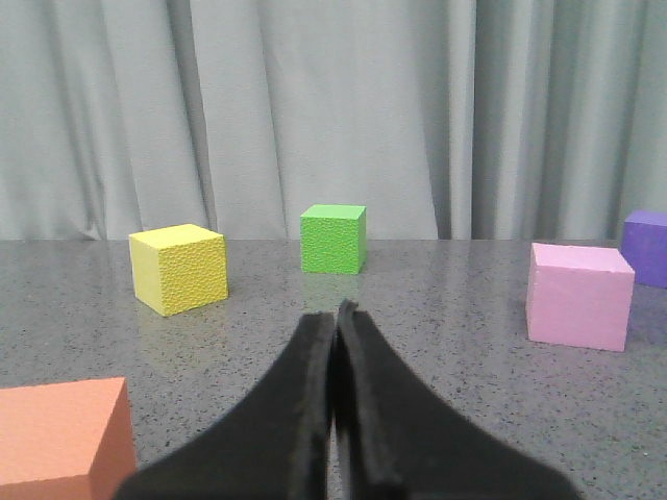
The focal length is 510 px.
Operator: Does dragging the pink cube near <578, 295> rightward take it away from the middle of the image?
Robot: Yes
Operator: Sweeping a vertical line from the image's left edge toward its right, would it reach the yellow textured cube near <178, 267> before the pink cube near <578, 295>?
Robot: Yes
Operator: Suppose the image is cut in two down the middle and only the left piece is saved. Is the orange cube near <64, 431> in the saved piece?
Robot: Yes
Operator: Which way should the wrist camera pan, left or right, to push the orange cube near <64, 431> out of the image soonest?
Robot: Right
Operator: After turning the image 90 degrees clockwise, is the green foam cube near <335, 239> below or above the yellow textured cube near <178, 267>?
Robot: Below
